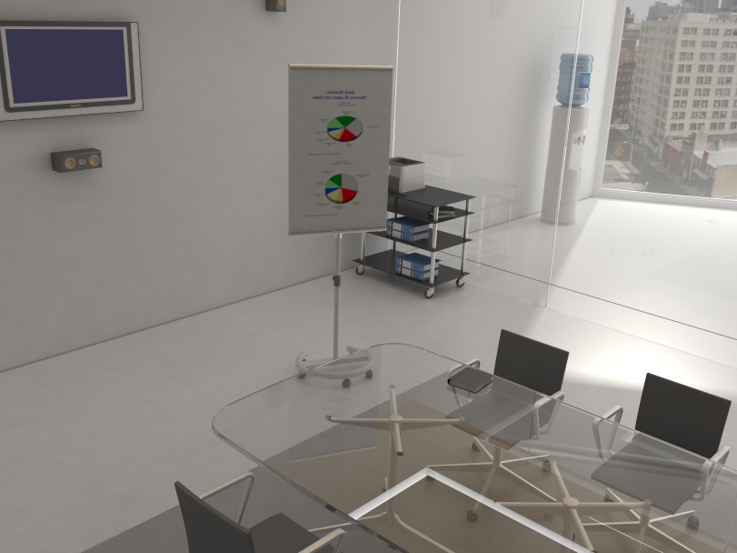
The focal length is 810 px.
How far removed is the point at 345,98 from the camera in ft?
16.5

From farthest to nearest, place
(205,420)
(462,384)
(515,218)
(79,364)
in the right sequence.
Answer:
(515,218), (79,364), (205,420), (462,384)

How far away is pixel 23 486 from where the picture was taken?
4291 millimetres

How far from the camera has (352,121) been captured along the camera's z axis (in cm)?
508

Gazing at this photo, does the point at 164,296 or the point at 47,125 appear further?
the point at 164,296

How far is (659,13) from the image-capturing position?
19.0 ft

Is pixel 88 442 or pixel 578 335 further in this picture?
pixel 578 335

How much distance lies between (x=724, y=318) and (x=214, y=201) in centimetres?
403

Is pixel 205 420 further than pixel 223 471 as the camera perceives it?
Yes

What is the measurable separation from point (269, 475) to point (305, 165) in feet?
6.23

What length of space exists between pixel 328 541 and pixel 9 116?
11.8 ft

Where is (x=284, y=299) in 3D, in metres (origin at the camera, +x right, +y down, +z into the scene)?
(-0.72, 0.20, 6.98)

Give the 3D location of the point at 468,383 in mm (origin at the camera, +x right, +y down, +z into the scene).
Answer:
(486, 519, 3890)

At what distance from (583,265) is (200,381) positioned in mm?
3253

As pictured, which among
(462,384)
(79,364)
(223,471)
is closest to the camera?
(462,384)

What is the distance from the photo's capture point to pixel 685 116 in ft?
19.0

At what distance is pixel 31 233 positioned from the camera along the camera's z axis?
5.45m

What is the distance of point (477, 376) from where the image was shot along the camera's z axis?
397 centimetres

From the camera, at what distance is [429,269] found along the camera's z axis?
7.22 metres

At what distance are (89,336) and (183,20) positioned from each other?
237cm

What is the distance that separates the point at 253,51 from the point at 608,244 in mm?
3207

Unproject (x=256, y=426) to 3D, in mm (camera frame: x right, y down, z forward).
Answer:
(-485, 650, 3513)

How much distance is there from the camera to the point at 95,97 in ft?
18.0
